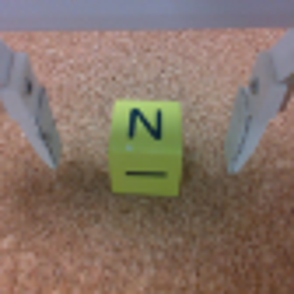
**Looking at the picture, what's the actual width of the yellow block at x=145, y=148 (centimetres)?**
Close to 3.2 cm.

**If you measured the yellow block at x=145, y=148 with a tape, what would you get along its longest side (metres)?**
I'd put the yellow block at x=145, y=148 at 0.047 m.

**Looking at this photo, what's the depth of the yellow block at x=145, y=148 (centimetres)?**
Maybe 17.0 cm.

